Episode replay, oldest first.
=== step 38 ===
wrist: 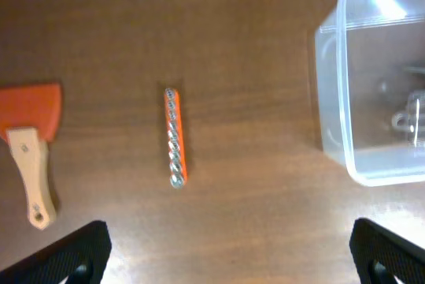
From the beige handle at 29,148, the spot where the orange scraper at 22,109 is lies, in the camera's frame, 11 mm left, 49 mm up and 2 mm forward.
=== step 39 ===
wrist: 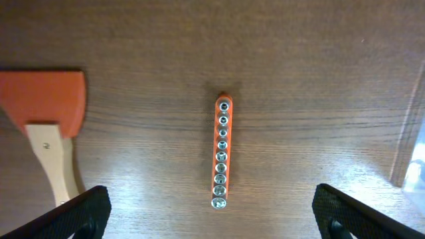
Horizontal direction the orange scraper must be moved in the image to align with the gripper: right.
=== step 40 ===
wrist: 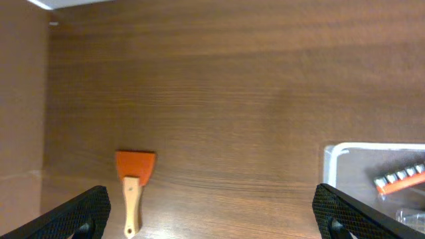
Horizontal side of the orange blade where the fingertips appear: right
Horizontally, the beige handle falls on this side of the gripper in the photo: left
